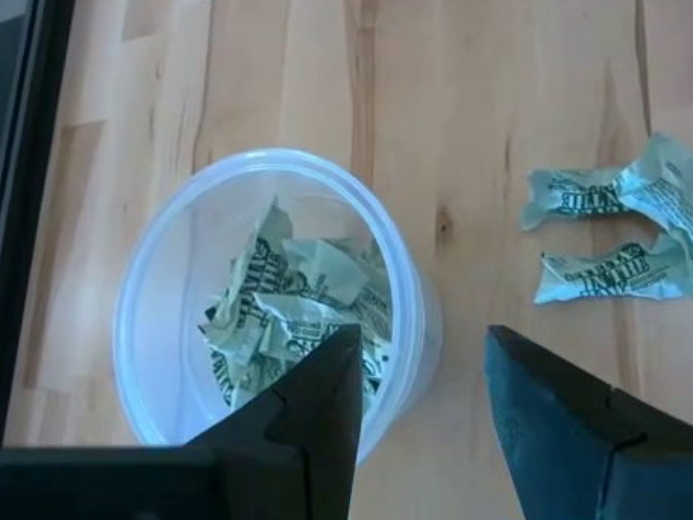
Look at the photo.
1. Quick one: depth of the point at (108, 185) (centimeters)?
31.3 centimeters
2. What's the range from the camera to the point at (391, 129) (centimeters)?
23.5 centimeters
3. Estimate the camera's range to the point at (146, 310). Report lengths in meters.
0.173 meters
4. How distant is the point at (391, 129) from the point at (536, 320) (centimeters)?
11.1 centimeters
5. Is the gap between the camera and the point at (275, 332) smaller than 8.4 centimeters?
Nope
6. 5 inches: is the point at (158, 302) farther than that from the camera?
Yep
